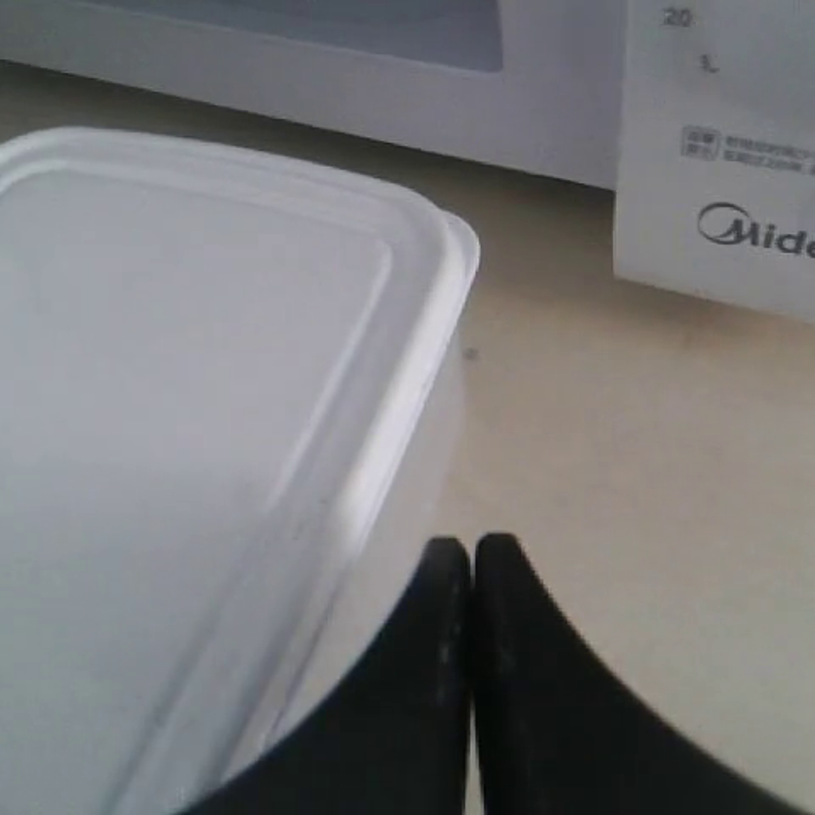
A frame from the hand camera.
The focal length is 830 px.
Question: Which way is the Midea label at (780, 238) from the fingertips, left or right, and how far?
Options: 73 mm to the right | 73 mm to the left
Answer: 73 mm to the right

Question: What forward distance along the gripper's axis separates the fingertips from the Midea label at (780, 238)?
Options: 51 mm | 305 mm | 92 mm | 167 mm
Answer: 92 mm

